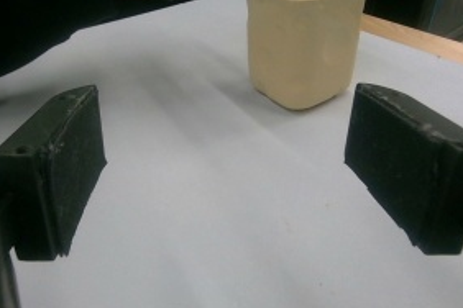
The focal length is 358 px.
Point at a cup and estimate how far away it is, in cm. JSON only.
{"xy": [302, 45], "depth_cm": 29.6}
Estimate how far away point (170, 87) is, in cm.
40.7
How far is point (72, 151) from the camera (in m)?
0.08
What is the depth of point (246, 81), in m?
0.40
